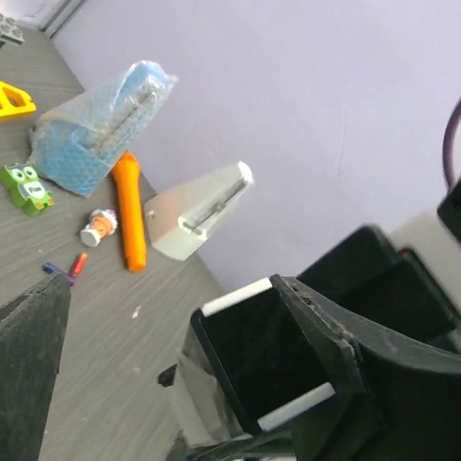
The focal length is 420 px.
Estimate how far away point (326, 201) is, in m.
0.793
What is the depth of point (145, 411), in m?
0.507
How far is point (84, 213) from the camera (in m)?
0.628
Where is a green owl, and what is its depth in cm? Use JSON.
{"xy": [31, 196], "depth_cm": 52.6}
